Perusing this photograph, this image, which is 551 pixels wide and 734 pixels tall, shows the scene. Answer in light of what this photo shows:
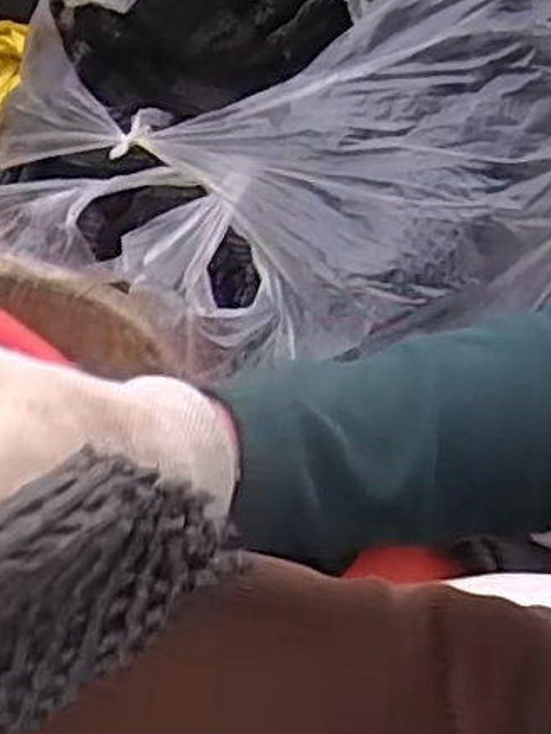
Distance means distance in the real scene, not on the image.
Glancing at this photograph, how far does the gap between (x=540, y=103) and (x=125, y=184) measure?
0.312 meters

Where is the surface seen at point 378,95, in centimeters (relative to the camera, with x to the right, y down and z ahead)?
(6.7, -17.8, 63.3)

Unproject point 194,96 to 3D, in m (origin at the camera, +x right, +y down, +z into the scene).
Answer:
(-0.071, -0.240, 0.842)

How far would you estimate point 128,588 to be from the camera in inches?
7.89

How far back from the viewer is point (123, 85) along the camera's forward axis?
847 mm

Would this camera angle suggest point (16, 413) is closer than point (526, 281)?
Yes

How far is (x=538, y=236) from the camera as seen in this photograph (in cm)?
62.0

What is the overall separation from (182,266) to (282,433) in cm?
38.7

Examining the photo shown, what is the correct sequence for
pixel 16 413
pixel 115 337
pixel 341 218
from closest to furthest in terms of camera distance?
1. pixel 16 413
2. pixel 341 218
3. pixel 115 337

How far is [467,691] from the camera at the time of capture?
1.430 feet

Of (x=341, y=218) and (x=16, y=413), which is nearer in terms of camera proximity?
(x=16, y=413)

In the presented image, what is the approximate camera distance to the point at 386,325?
600 mm

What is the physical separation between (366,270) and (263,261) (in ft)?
0.238

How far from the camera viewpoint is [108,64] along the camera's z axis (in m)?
0.840

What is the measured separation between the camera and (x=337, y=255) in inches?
24.12

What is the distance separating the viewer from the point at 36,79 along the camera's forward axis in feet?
2.516

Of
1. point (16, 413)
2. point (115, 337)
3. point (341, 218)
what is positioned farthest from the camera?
point (115, 337)

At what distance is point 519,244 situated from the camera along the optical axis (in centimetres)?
61.8

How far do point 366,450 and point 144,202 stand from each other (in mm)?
501

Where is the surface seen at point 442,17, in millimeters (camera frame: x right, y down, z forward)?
(106, -222, 616)

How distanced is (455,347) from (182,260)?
33.4cm

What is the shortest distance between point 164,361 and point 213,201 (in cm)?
13.3
